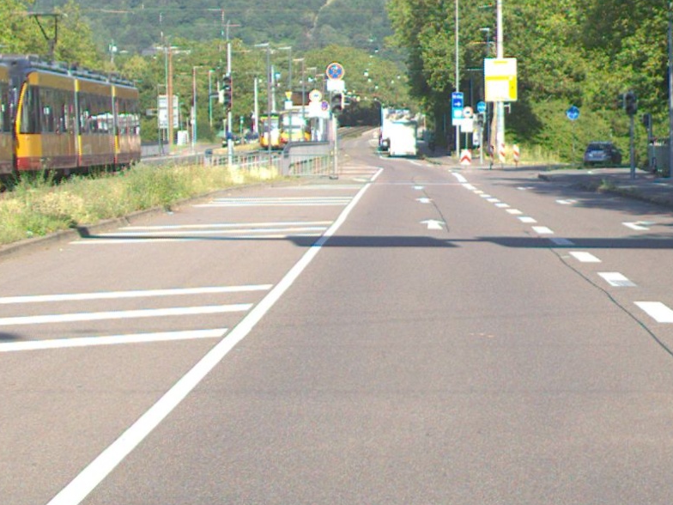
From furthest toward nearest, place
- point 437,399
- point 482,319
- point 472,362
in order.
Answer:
point 482,319 → point 472,362 → point 437,399

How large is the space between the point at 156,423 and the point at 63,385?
2.40m

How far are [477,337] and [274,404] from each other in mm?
5466

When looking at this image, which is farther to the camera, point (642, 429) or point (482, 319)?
point (482, 319)

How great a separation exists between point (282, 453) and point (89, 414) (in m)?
2.15

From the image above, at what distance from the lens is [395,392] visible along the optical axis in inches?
684

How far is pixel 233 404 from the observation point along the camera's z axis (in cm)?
1655

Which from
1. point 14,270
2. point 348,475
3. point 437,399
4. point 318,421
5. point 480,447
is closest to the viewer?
point 348,475

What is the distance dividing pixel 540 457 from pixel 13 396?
162 inches

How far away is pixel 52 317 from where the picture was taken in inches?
941

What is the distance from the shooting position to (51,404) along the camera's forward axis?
16.4 m

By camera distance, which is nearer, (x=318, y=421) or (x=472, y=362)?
(x=318, y=421)

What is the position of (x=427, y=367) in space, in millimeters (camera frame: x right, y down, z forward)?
(596, 745, 19310)

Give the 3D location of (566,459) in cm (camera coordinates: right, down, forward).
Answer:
(107, 96, 1371)

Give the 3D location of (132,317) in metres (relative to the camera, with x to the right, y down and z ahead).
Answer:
(-1.67, 0.53, 24.14)

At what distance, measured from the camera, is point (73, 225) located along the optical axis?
4017 cm

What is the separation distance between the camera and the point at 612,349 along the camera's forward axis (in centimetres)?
2072

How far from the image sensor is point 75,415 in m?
15.8

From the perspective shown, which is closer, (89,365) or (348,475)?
(348,475)

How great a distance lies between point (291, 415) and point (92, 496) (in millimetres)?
3712

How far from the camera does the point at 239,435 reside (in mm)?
14848

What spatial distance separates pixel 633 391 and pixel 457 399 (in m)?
1.29

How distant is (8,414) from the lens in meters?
15.8
